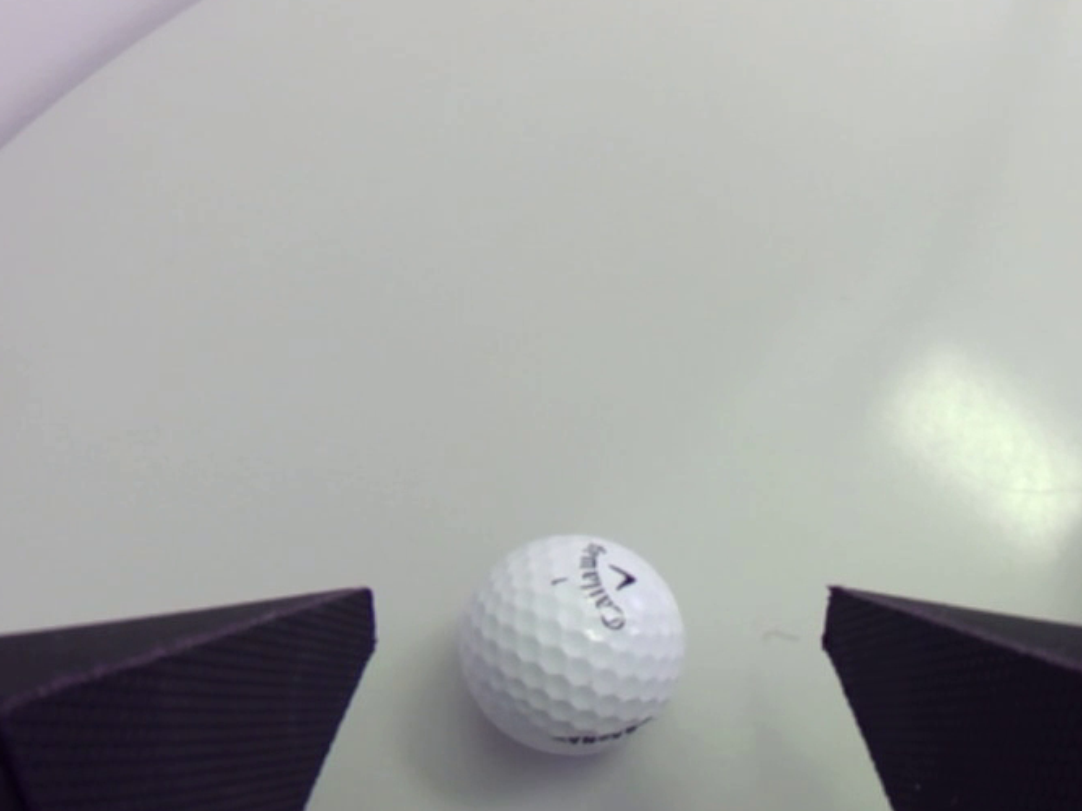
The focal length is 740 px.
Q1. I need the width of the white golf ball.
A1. 40 mm

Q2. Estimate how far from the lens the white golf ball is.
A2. 121 mm

